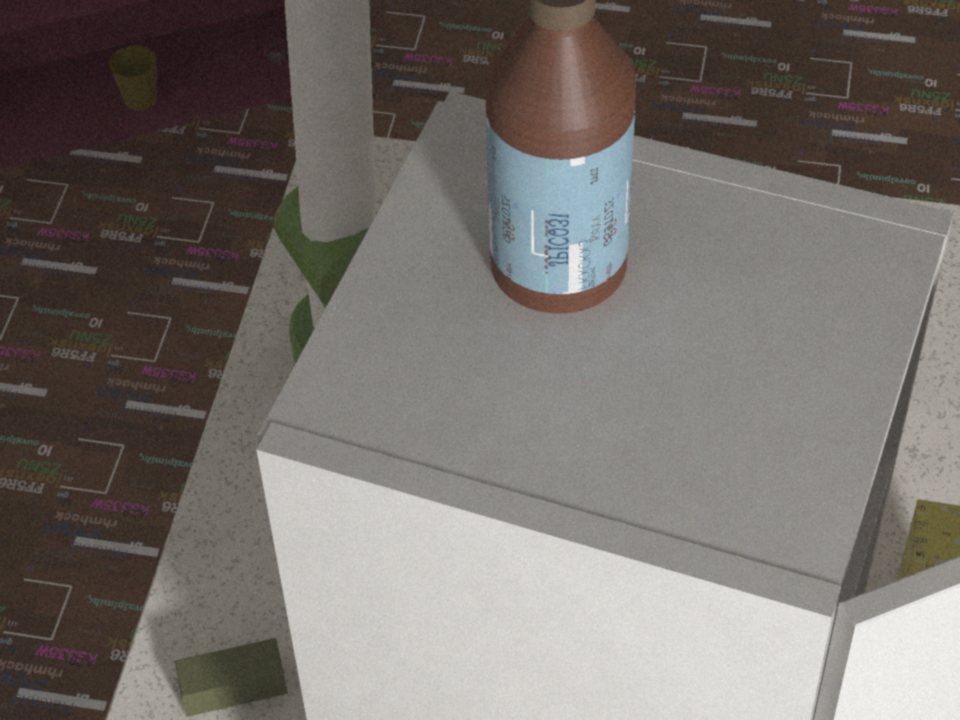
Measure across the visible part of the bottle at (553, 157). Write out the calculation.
Actual span ≈ 6.7 cm
Edges: (487, 157), (632, 157)
Span in the image = 632 - 487 = 145 px
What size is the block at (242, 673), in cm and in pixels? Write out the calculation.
Actual span ≈ 7.5 cm
Edges: (180, 688), (281, 665)
Span in the image = √((281 - 180)² + (688 - 665)²) = 104 px
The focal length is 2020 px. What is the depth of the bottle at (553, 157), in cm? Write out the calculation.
Depth = focal length × actual span / span in the image = 2020 × 6.7 / 145 = 93.3 cm
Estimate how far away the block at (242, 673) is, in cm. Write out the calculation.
Depth = focal length × actual span / span in the image = 2020 × 7.5 / 104 = 145.7 cm
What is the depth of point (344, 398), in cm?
96.0
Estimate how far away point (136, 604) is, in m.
2.67
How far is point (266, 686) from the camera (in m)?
1.48
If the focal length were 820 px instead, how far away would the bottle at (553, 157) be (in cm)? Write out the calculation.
Depth = focal length × actual span / span in the image = 820 × 6.7 / 145 = 37.9 cm
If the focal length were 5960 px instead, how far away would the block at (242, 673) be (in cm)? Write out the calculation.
Depth = focal length × actual span / span in the image = 5960 × 7.5 / 104 = 429.8 cm
